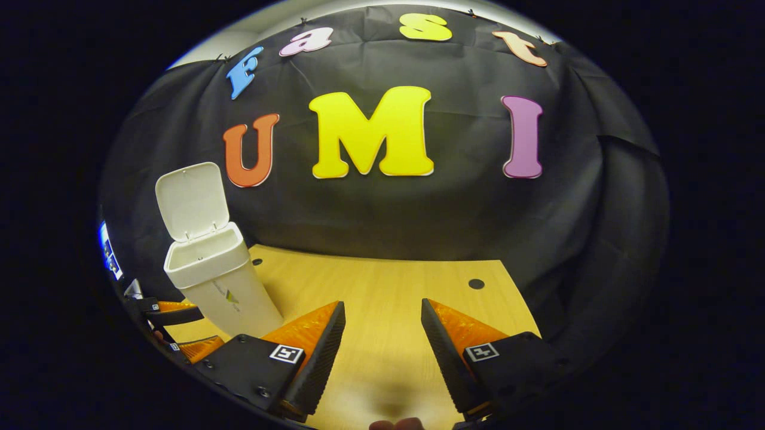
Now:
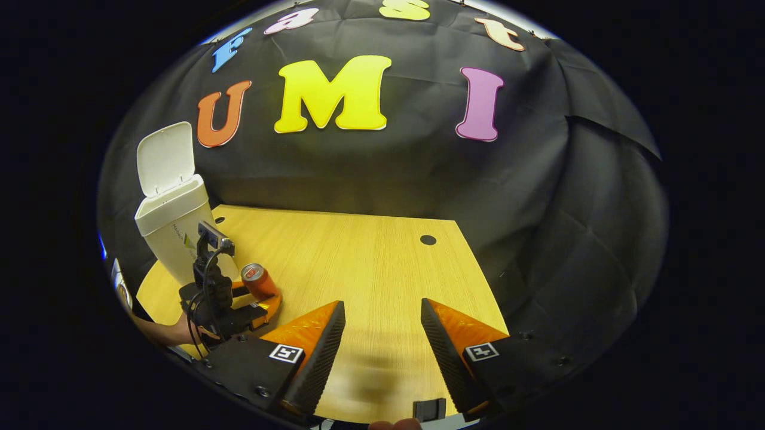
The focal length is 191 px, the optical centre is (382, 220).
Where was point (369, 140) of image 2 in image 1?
[416, 185]
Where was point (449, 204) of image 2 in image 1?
[496, 245]
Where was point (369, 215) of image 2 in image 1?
[416, 260]
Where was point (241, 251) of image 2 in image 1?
[284, 297]
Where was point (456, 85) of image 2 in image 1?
[499, 118]
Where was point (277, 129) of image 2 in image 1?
[316, 174]
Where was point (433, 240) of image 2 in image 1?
[481, 284]
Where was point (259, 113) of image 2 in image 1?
[292, 151]
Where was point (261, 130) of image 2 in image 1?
[297, 170]
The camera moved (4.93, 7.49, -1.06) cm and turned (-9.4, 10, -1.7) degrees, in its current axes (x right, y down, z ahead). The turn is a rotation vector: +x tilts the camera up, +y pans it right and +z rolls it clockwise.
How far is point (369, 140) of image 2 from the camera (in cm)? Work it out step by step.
Match in image 1: (416, 185)
Lens distortion: too large to triangulate
Depth by eye ~ 51.6 cm
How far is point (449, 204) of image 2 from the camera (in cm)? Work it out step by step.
Match in image 1: (496, 245)
Lens distortion: too large to triangulate
Depth by eye ~ 66.5 cm
